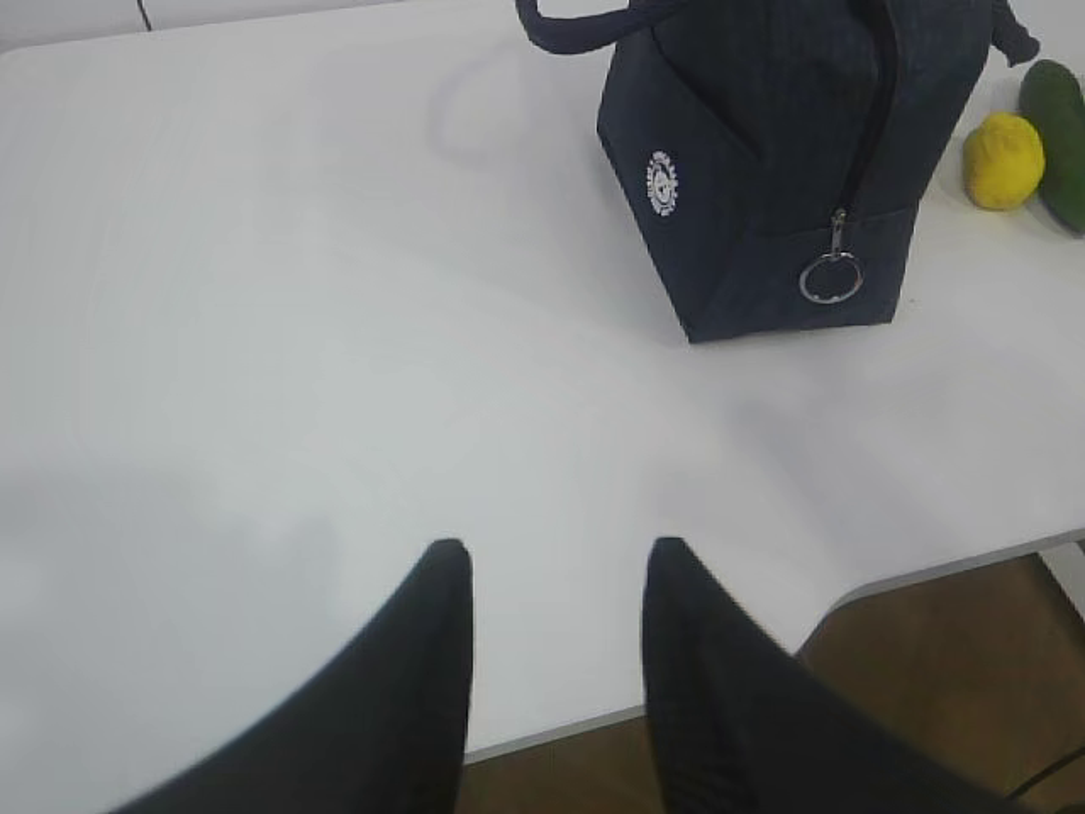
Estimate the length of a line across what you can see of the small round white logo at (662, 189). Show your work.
True span ~ 3.1 cm
Opposite edges: (662, 151), (662, 216)
Apparent span = 216 - 151 = 65 px
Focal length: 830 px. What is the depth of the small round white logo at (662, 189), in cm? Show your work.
Depth = focal length * true span / apparent span = 830 * 3.1 / 65 = 39.6 cm
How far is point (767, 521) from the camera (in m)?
0.364
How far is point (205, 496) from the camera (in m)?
0.364
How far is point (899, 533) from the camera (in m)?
0.363
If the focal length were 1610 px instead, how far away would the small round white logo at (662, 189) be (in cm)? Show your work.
Depth = focal length * true span / apparent span = 1610 * 3.1 / 65 = 76.8 cm
